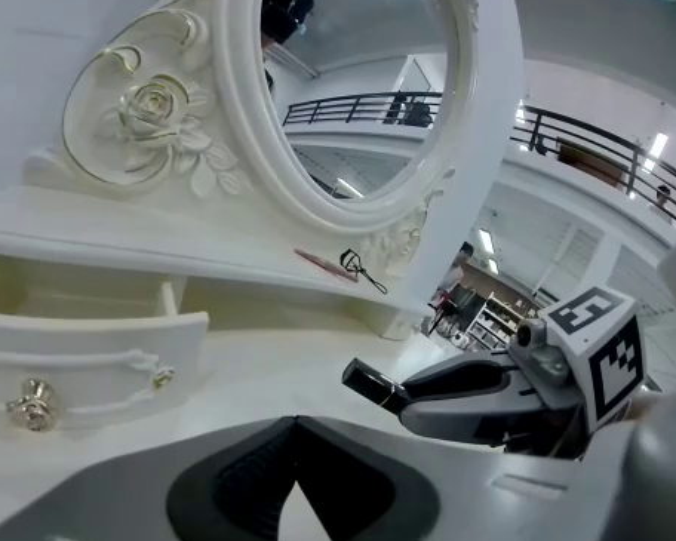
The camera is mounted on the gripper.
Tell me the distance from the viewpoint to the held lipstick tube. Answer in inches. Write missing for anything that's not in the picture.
Approximately 6.2 inches
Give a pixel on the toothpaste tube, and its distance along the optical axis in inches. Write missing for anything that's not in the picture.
missing
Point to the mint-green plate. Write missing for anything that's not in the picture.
missing
